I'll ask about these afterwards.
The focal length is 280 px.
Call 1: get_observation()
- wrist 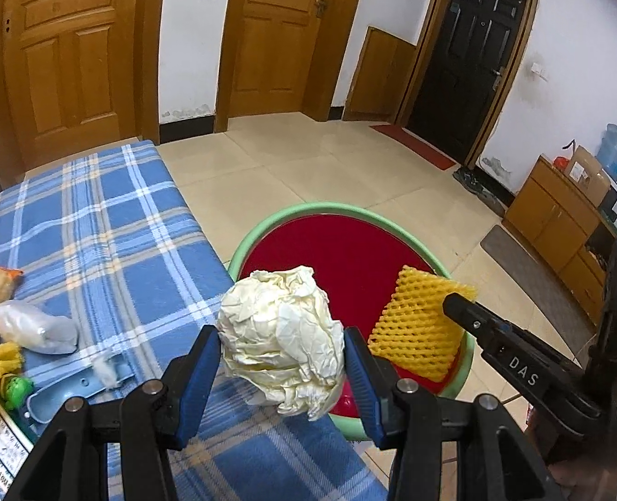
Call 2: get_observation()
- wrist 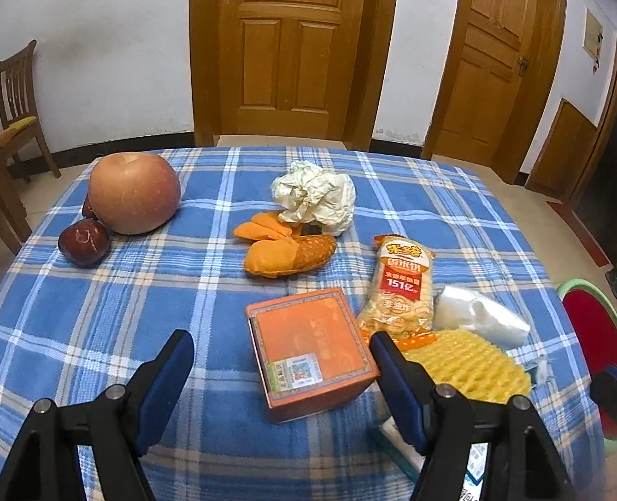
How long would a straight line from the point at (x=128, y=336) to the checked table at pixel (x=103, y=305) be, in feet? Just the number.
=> 0.1
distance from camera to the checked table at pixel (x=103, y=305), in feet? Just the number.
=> 0.5
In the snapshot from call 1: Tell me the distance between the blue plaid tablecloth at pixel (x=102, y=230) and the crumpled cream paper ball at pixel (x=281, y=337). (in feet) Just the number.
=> 0.7
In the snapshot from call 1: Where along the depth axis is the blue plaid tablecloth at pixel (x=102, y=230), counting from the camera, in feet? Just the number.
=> 0.7
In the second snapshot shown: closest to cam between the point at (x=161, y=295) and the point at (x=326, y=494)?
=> point at (x=326, y=494)
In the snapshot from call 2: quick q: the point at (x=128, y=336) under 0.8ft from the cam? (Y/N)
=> Y.
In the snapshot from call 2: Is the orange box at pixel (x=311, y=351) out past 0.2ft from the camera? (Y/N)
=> Y.
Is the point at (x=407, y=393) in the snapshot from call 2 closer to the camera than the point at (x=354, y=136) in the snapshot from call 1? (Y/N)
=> Y.
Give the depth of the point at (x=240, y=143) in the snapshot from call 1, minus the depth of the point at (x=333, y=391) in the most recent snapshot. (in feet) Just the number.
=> 4.8
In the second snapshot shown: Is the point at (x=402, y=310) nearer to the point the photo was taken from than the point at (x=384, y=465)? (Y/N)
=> N.
